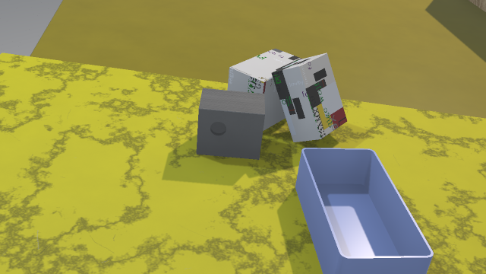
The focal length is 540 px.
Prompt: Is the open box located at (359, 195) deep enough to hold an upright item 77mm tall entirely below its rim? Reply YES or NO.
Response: NO.

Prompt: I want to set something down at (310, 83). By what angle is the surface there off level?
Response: 59°.

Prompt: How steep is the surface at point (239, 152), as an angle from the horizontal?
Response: 90°.

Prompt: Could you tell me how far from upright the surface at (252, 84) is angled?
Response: 0°.

